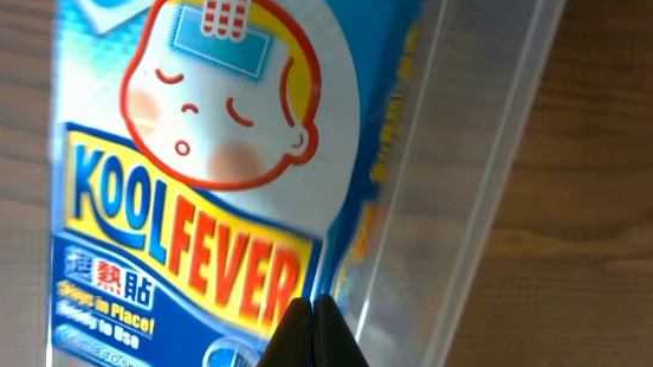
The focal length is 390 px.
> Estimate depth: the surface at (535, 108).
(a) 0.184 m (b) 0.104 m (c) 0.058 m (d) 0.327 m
a
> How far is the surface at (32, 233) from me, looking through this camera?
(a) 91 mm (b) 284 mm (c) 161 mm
c
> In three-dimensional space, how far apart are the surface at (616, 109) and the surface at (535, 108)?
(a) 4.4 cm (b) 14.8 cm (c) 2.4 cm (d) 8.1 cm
a
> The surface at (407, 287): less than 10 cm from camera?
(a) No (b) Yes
a
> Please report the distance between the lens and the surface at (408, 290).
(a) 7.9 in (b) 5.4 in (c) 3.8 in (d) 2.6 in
a
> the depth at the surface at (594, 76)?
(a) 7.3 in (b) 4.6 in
a
